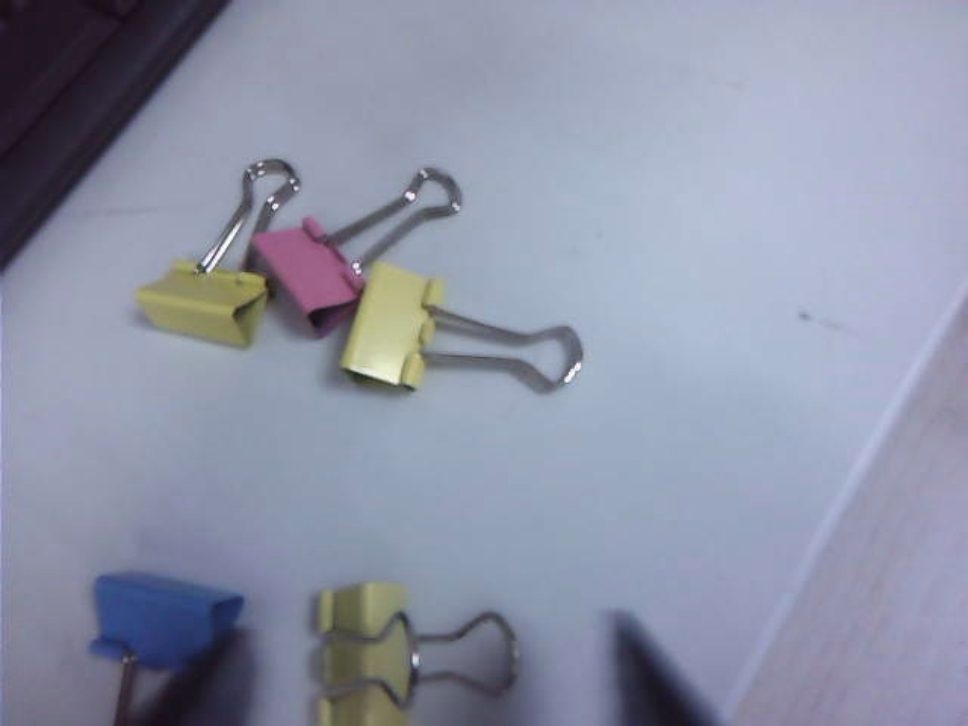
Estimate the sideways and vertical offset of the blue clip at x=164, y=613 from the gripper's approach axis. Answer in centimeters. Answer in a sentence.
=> To line the gripper up with the blue clip at x=164, y=613 in its own frame, it should move 5.4 centimeters to the left and 2.5 centimeters down.
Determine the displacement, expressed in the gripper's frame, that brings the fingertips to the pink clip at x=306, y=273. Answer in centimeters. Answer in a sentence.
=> Measured from the fingertips in the gripper frame, the pink clip at x=306, y=273 lies 3.3 centimeters to the left, 2.4 centimeters up and 7.5 centimeters forward.
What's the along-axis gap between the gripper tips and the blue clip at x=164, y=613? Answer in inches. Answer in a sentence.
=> Measured along the approach axis, the fingertips are short of the blue clip at x=164, y=613 by 1.0 inches.
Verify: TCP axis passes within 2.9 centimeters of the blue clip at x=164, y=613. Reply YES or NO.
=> NO
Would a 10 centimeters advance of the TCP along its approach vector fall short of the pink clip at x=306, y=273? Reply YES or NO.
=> NO
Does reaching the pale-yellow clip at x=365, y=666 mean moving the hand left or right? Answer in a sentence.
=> The pale-yellow clip at x=365, y=666 is positioned to the gripper's left.
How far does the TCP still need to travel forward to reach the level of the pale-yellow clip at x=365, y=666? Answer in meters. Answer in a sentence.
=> Moving straight along its axis, the tool tip reaches the level of the pale-yellow clip at x=365, y=666 after 0.018 meters.
